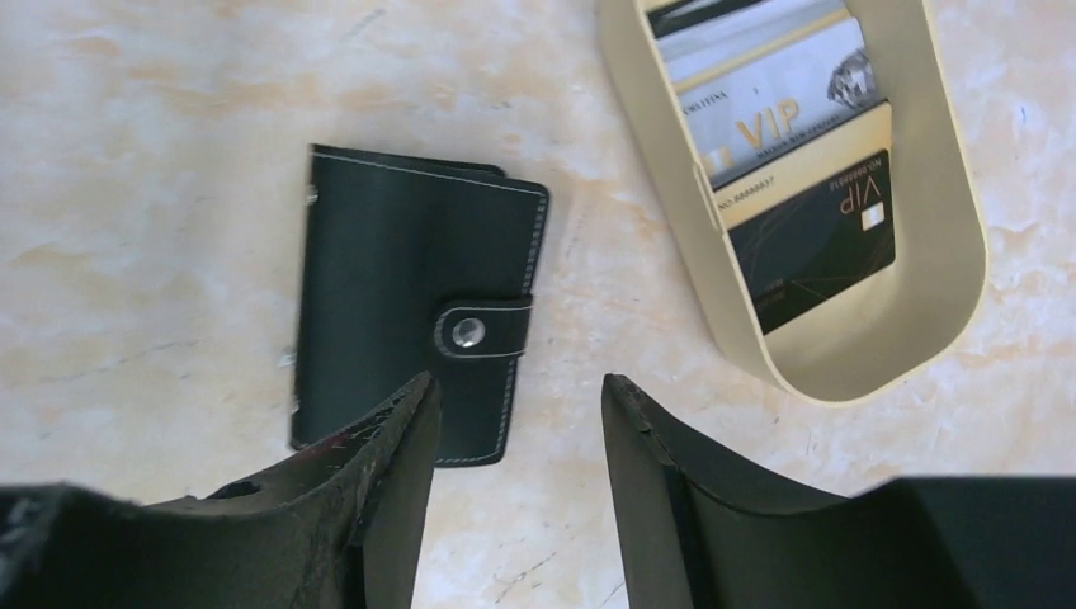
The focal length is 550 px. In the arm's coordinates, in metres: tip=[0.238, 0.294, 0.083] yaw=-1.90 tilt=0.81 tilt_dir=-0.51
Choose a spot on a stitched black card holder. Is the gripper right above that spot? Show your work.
Stitched black card holder: pixel (424, 225)
Spot straight below the gripper: (499, 354)
Offset right in the picture ≈ -0.026 m
Offset up in the picture ≈ 0.045 m
Picture right, in the arm's axes = (cos(yaw), sin(yaw)) = (cos(-1.90), sin(-1.90)) = (-0.323, -0.946)
Picture up, in the arm's axes = (-sin(yaw), cos(yaw)) = (0.946, -0.323)
Move = offset right × picture right + offset up × picture up = -0.026 × (-0.323, -0.946) + 0.045 × (0.946, -0.323) = (0.051, 0.010) m
Target = tip + move = (0.238, 0.294) + (0.051, 0.010) = (0.289, 0.304) m
Length of the move = √(0.051² + 0.010²) = 0.052 m
Lined up (within 0.02 m)? 0.052 ≥ 0.02, so no
